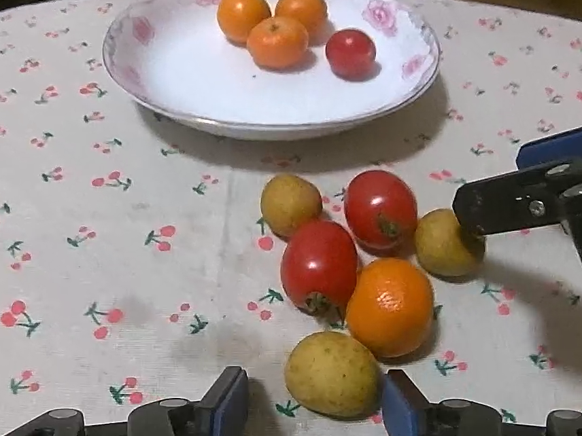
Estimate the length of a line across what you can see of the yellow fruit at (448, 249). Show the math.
Physical span ≈ 3.0 cm
Endpoints: (418, 221), (473, 272)
Span in pixels = √((473 − 418)² + (272 − 221)²) = 75 px
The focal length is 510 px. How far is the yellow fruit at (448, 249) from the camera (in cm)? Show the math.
Distance from the camera = focal length × physical span ÷ span in pixels = 510 × 3.0 ÷ 75 = 20.4 cm
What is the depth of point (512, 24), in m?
0.344
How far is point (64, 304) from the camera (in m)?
0.182
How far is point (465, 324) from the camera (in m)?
0.194
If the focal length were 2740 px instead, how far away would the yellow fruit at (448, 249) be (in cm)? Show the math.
Distance from the camera = focal length × physical span ÷ span in pixels = 2740 × 3.0 ÷ 75 = 109.6 cm
